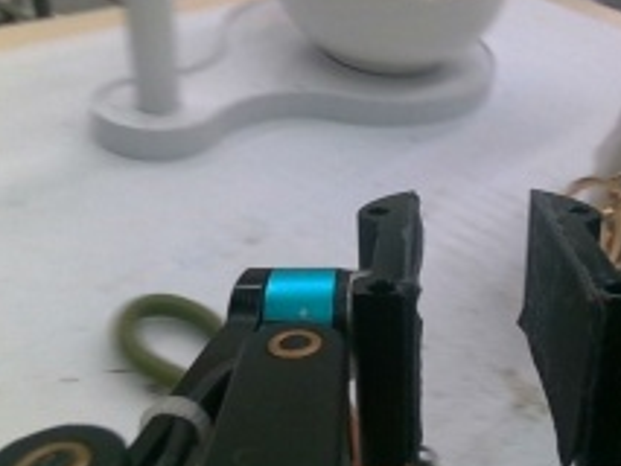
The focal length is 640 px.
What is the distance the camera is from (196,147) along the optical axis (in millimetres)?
304

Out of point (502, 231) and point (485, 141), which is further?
point (485, 141)

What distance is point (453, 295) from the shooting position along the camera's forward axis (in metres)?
0.24

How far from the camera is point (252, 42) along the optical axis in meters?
0.38

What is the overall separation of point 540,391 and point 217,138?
189mm

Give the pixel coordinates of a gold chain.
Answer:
(619, 202)

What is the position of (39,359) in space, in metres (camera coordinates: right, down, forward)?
(-0.081, 0.039, 0.207)

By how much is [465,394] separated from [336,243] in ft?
0.28

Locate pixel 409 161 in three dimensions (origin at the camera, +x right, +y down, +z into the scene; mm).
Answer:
(50, -36, 313)

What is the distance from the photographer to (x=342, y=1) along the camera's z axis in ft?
1.04

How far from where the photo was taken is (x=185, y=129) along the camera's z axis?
29.8 centimetres

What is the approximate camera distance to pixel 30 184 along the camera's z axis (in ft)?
0.91

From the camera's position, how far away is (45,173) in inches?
11.23

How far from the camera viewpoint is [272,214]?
0.27 meters

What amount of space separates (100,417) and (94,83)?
0.21 m

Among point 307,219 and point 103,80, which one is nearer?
point 307,219

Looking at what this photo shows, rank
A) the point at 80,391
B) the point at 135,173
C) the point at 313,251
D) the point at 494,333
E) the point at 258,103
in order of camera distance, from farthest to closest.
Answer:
the point at 258,103, the point at 135,173, the point at 313,251, the point at 494,333, the point at 80,391

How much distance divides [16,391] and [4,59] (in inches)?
9.01
